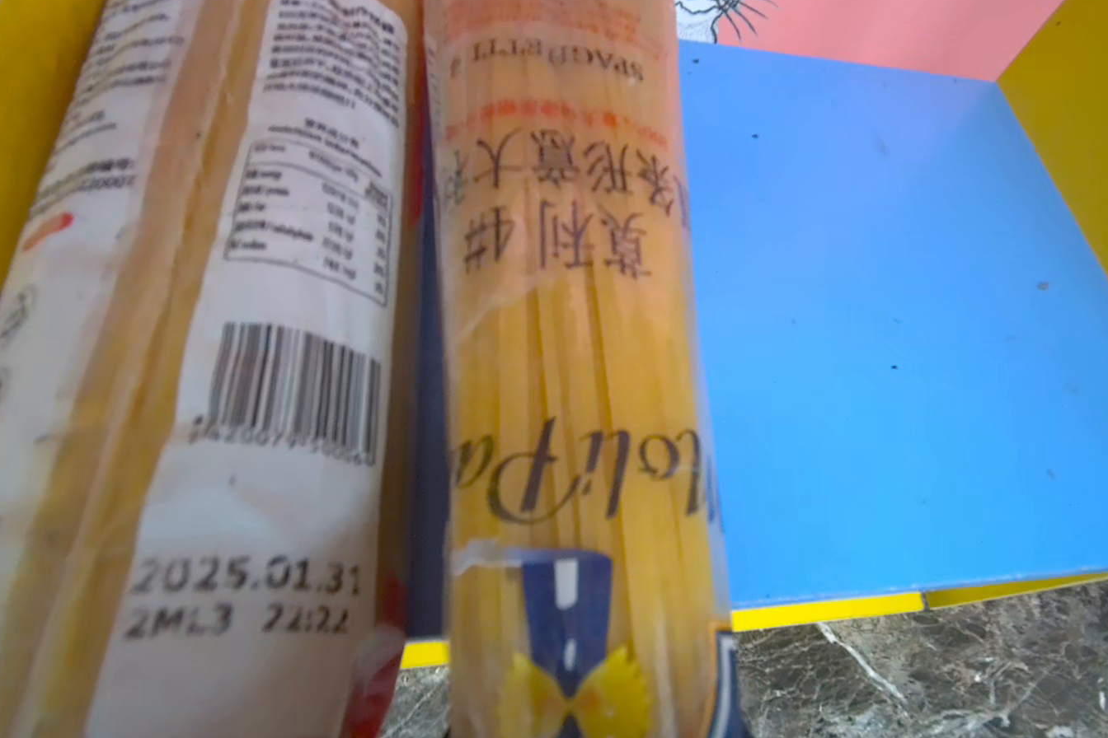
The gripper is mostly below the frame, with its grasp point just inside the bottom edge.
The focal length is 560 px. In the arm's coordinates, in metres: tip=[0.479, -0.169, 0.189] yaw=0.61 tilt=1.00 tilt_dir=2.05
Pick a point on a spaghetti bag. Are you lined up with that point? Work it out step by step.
Spaghetti bag: pixel (138, 620)
Spot straight below the gripper: (594, 713)
Gap right in the image ≈ -0.062 m
Gap up in the image ≈ 0.009 m
Image right, in the arm's axes = (cos(yaw), sin(yaw)) = (cos(0.61), sin(0.61)) = (0.820, 0.573)
Image up, in the arm's axes = (-sin(yaw), cos(yaw)) = (-0.573, 0.820)
Move = gap right × image right + gap up × image up = -0.062 × (0.820, 0.573) + 0.009 × (-0.573, 0.820) = (-0.056, -0.028) m
Goal = tip + move = (0.479, -0.169) + (-0.056, -0.028) = (0.423, -0.197) m
Length of the move = √((-0.056)² + (-0.028)²) = 0.063 m
Lined up (within 0.02 m)? 0.063 ≥ 0.02, so no
